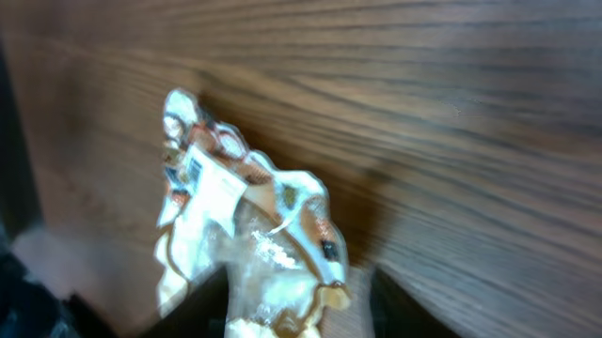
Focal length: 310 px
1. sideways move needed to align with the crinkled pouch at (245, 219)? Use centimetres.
2.8 cm left, approximately.
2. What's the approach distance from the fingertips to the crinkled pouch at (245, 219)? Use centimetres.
Approx. 6.4 cm.
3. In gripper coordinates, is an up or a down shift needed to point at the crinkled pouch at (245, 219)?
Go down.
